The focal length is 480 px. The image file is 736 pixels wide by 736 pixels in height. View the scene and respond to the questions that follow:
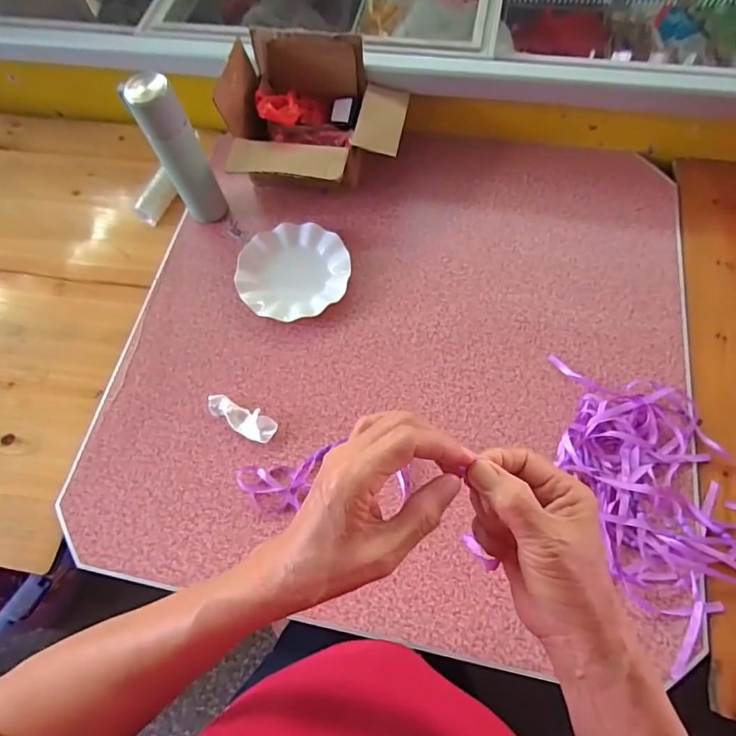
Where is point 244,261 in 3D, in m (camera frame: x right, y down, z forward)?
(-0.201, -0.174, 0.792)

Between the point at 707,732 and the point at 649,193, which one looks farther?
the point at 707,732

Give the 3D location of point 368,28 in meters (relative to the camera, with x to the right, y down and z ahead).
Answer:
(0.001, -0.739, 1.057)

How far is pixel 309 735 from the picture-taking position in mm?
275

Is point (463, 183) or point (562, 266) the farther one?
point (463, 183)

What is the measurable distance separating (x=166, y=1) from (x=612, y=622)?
44.50 inches

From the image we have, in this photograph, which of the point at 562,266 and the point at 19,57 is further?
the point at 19,57

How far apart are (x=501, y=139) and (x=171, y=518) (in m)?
0.828

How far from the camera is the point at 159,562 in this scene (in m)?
0.639

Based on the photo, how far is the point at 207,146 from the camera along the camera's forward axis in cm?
90.7

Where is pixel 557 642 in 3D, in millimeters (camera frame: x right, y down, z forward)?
(111, 161, 285)

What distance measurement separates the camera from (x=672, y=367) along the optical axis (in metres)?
0.692

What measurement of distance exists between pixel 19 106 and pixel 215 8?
0.692m

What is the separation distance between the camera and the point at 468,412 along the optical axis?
2.268 ft

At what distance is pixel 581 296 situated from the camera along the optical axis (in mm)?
750

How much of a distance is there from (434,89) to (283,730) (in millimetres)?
898

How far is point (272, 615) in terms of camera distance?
11.46 inches

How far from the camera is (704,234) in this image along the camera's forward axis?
0.784m

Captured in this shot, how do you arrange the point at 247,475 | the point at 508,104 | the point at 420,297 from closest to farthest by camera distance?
the point at 247,475, the point at 420,297, the point at 508,104

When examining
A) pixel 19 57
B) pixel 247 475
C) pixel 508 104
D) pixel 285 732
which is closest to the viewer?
pixel 285 732

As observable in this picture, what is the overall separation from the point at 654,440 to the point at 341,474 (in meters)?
0.529

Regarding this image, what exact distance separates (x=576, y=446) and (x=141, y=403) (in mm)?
629

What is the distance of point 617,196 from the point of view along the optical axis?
2.713ft
